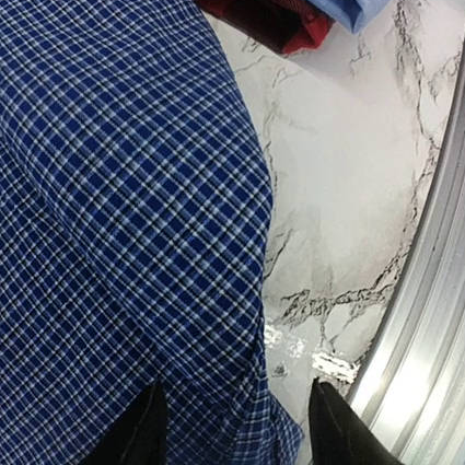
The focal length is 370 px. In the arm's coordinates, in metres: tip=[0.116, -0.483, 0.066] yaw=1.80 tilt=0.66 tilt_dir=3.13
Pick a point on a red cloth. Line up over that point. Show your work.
Red cloth: at (285, 16)
Going straight down, the gripper lands at: (225, 381)
Gap right in the picture ≈ 0.034 m
Gap up in the picture ≈ 0.162 m
Picture right, in the arm's axes = (cos(yaw), sin(yaw)) = (cos(1.80), sin(1.80)) = (-0.227, 0.974)
Picture up, in the arm's axes = (-sin(yaw), cos(yaw)) = (-0.974, -0.227)
Move = gap right × picture right + gap up × picture up = 0.034 × (-0.227, 0.974) + 0.162 × (-0.974, -0.227) = (-0.166, -0.004) m
Goal = tip + move = (0.116, -0.483) + (-0.166, -0.004) = (-0.050, -0.487) m
Length of the move = √((-0.166)² + (-0.004)²) = 0.166 m
Lined up before moving (within 0.02 m)? 0.166 ≥ 0.02, so no
